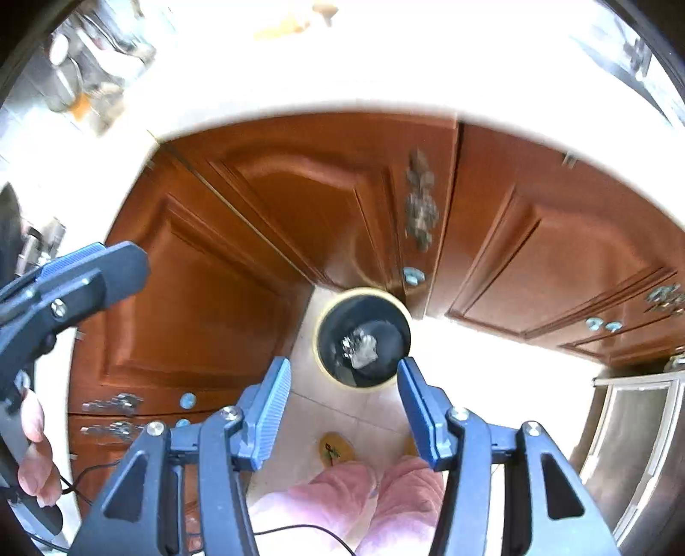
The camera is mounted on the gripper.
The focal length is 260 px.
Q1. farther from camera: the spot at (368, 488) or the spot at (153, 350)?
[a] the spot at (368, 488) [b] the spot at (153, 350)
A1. a

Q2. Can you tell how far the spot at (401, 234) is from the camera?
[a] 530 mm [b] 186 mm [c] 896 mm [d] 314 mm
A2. d

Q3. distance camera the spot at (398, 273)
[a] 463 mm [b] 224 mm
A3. a

